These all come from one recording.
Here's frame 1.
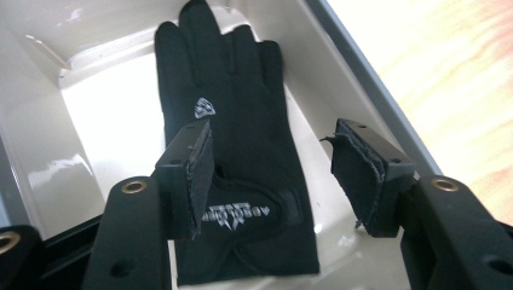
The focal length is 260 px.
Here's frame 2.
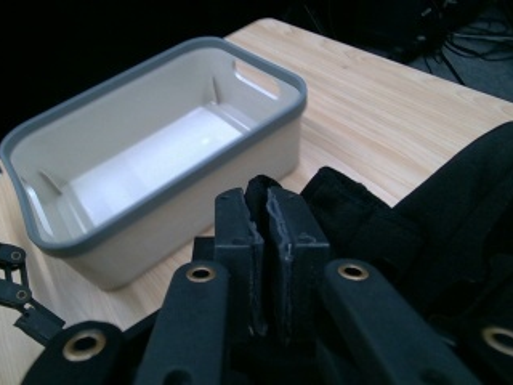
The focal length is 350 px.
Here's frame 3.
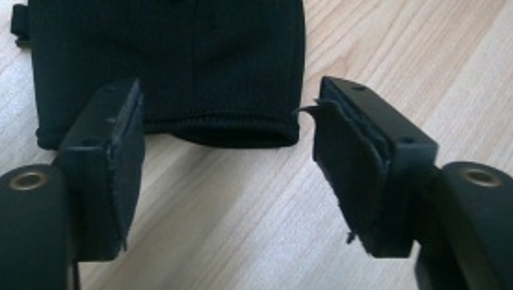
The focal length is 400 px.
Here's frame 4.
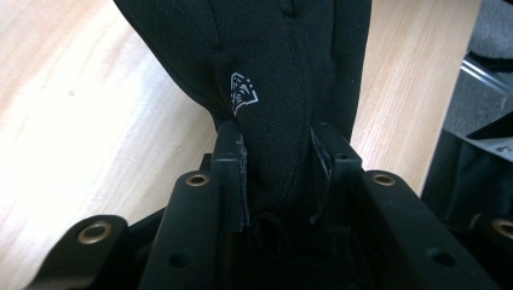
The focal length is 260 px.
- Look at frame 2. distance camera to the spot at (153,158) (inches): 15.9
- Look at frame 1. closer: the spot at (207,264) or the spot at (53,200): spot at (53,200)
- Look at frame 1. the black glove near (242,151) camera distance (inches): 7.2
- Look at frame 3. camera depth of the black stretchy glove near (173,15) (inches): 5.2
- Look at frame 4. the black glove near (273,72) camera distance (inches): 3.7
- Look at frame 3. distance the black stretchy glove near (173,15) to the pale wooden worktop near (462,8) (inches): 4.9
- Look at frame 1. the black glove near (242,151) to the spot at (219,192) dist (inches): 1.3
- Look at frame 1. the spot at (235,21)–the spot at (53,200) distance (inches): 7.9
